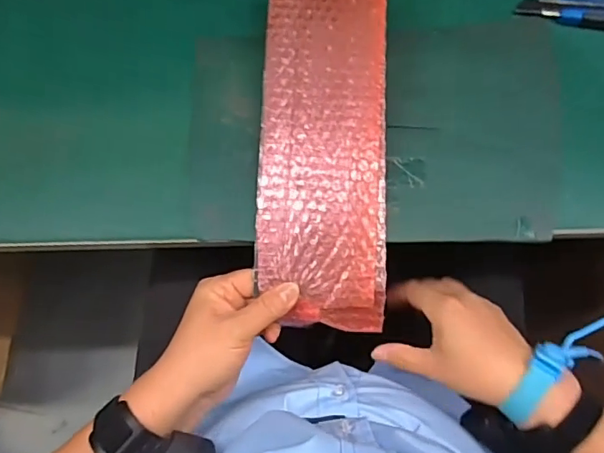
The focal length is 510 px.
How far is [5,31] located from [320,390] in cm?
43.9

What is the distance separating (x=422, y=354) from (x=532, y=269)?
0.38 m

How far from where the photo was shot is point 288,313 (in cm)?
41.1

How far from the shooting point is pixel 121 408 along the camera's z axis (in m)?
0.38

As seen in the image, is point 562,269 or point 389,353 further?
point 562,269

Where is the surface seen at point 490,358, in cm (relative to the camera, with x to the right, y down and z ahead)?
(15.1, 10.4, 40.4)

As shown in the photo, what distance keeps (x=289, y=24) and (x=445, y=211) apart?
20.8cm

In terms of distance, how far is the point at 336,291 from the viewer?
401 mm

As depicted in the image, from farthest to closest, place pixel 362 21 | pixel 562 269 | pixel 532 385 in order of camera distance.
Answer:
pixel 562 269 > pixel 362 21 > pixel 532 385

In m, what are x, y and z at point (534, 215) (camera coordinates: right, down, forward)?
(0.195, -0.010, 0.417)

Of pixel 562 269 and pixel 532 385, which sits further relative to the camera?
pixel 562 269

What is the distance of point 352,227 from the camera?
405 millimetres

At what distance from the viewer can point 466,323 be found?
0.41 m

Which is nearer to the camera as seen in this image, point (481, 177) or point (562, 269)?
point (481, 177)

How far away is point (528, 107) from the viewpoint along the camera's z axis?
0.44 metres

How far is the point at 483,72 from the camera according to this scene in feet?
1.49

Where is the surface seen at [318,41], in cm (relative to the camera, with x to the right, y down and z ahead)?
(1.5, -15.9, 42.5)

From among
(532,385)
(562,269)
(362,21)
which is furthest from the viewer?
(562,269)

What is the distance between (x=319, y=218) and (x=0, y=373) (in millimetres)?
760

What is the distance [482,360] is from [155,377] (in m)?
0.26

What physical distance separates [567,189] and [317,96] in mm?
228

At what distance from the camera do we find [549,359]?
0.39 metres

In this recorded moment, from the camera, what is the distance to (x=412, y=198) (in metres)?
0.42
